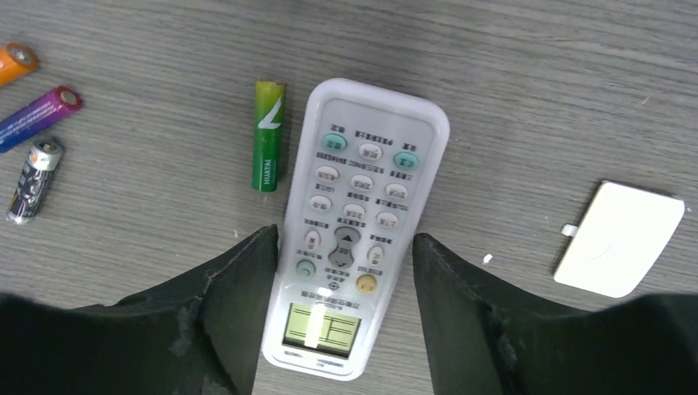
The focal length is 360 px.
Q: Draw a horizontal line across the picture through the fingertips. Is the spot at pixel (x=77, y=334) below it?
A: Yes.
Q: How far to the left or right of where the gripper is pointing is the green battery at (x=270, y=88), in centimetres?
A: Left: 2.6 centimetres.
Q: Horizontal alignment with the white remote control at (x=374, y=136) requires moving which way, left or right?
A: Right.
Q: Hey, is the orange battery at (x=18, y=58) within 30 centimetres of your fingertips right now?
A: Yes.
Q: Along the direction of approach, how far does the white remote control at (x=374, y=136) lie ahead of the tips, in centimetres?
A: 0.8 centimetres.
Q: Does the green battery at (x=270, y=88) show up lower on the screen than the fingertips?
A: No.
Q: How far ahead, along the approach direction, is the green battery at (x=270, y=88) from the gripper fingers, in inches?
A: 1.2 inches.
